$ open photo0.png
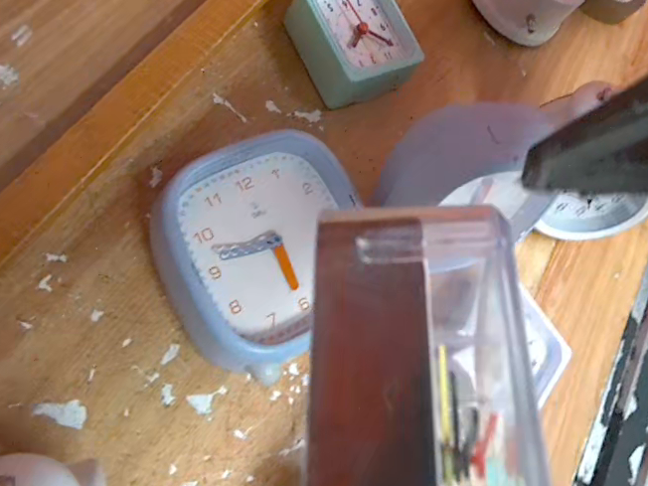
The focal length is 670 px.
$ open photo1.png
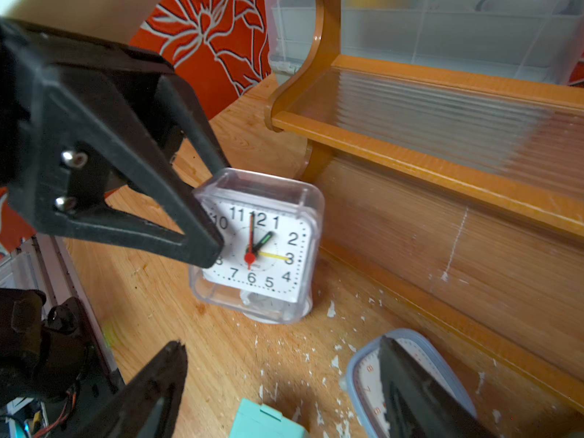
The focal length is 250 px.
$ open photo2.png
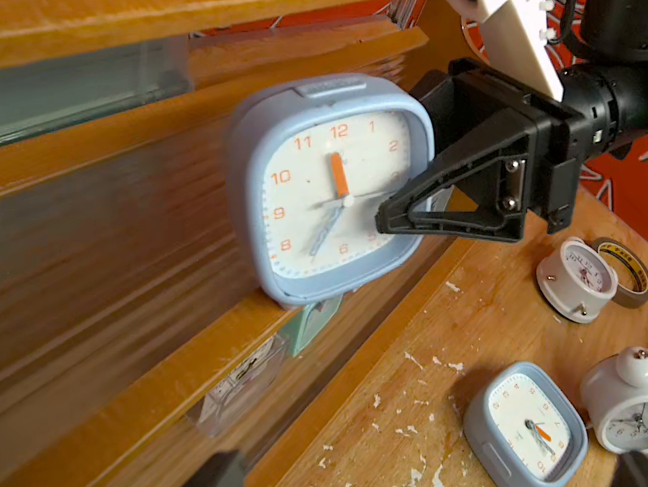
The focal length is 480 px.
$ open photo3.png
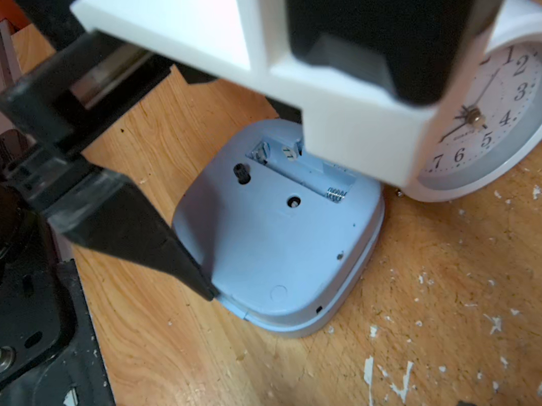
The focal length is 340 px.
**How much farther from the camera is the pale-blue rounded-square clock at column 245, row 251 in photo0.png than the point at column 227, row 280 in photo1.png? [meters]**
0.176

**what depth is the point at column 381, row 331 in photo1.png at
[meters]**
0.289

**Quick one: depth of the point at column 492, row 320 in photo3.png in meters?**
0.148

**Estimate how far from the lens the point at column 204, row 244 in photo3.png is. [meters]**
0.149

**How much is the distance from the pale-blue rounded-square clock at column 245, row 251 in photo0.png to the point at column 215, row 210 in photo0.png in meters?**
0.022

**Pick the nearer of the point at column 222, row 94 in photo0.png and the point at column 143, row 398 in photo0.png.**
point at column 143, row 398 in photo0.png

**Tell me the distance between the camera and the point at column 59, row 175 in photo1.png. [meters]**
0.089

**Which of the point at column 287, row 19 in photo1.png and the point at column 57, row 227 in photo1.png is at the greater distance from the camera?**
point at column 287, row 19 in photo1.png

